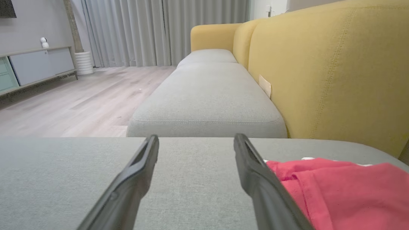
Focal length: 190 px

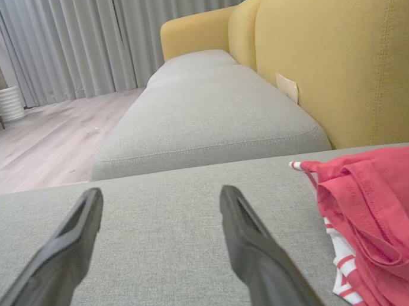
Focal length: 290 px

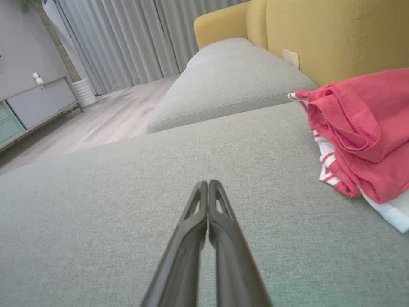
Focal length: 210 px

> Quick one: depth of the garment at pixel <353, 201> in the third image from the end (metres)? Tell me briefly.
I'd estimate 0.19 metres.
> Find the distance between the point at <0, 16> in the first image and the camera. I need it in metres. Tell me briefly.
1.88 metres from the camera.
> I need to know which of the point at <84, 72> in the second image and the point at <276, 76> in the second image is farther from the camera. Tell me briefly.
The point at <84, 72> in the second image is deeper.
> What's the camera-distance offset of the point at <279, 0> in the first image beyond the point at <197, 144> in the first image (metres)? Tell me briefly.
Roughly 1.39 metres farther from the camera.
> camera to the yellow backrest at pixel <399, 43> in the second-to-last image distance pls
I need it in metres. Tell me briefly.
It's roughly 0.53 metres from the lens.
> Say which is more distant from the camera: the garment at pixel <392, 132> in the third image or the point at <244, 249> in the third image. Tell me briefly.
Looks like the garment at pixel <392, 132> in the third image.
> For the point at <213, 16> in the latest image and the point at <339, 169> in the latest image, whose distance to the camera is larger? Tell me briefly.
The point at <213, 16> in the latest image sits farther back.
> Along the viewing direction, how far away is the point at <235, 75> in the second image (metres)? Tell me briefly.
1.25 metres or so.
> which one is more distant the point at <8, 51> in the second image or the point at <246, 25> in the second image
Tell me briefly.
The point at <8, 51> in the second image is further.
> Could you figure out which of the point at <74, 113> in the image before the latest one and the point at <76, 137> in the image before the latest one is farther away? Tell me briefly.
The point at <74, 113> in the image before the latest one sits farther back.
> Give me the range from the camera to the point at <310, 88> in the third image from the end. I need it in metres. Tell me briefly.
0.55 metres.
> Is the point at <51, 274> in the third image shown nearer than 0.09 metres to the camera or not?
no
